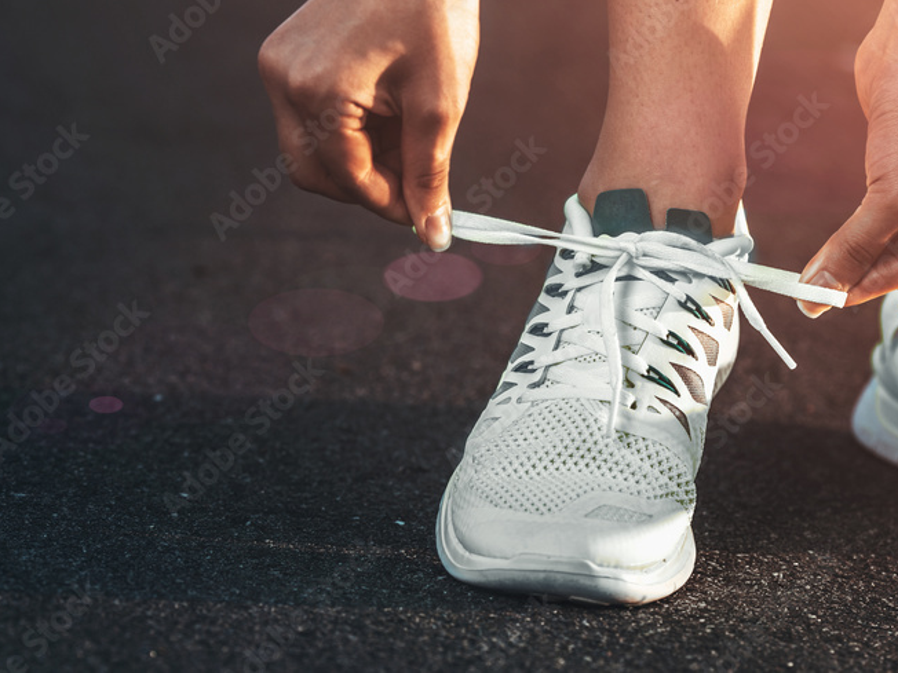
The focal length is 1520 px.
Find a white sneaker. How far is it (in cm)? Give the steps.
Location: (601, 413)
Edges: (535, 591), (671, 215)
Apparent size = sqrt((671 - 535)^2 + (591 - 215)^2) = 400 px
Real size: about 15.9 cm
Distance = focal length * real size / apparent size = 1520 * 15.9 / 400 = 60.4 cm
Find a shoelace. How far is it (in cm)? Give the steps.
Location: (643, 266)
Edges: (453, 233), (844, 304)
Apparent size = sqrt((844 - 453)^2 + (304 - 233)^2) = 397 px
Real size: about 16.2 cm
Distance = focal length * real size / apparent size = 1520 * 16.2 / 397 = 62.0 cm
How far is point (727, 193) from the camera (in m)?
0.642
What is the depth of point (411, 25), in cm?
58.3
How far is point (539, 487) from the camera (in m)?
0.580
